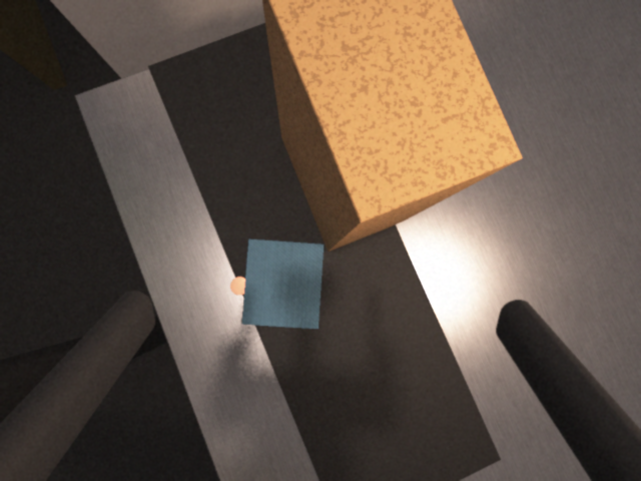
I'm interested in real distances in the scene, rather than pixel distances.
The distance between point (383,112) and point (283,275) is 21 cm.
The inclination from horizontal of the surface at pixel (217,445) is 0 deg.
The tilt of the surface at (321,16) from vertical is 90 deg.
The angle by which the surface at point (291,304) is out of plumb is 90 deg.
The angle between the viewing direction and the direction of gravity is 6 deg.
